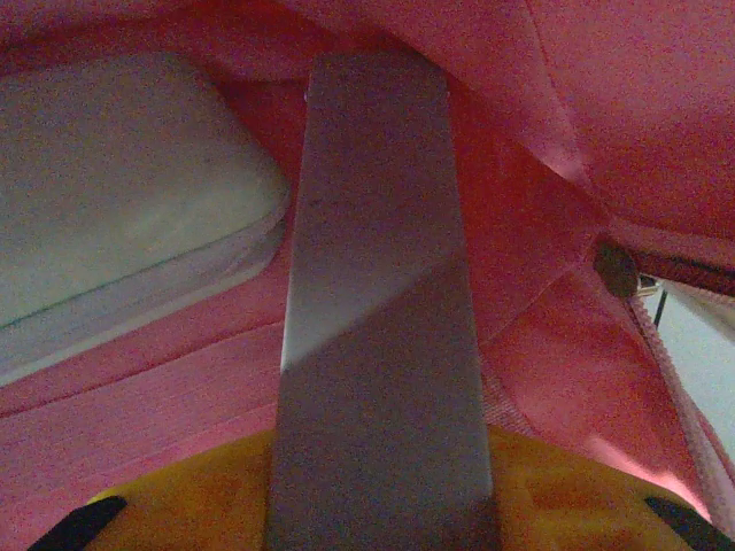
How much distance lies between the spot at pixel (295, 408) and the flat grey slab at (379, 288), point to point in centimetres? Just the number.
2.7
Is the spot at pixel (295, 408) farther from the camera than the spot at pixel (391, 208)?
No.
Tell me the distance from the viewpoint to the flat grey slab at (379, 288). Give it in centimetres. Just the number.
8.8
